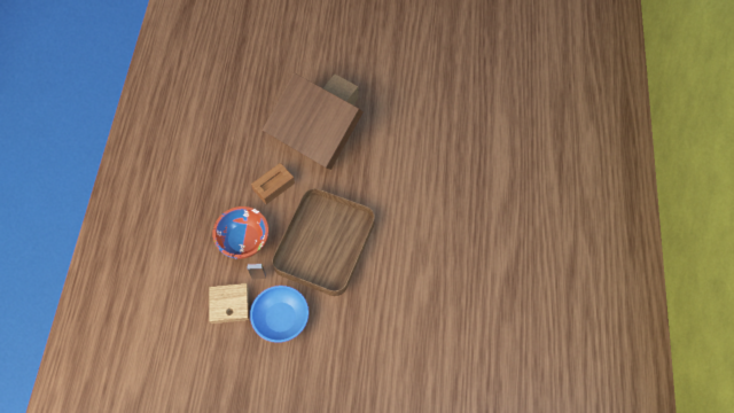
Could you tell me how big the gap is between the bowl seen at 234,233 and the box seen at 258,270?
~22 mm
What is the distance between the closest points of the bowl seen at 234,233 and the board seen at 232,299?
~41 mm
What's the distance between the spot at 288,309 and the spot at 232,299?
~91 mm
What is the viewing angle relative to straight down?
~25°
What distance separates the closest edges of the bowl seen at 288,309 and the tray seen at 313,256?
~18 mm
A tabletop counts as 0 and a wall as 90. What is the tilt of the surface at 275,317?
~0°
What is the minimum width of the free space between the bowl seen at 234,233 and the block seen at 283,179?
~26 mm
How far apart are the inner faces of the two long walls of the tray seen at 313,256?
~126 mm
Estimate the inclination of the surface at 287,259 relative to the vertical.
~90°
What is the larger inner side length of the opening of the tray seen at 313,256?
~157 mm
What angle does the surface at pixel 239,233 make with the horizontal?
~1°
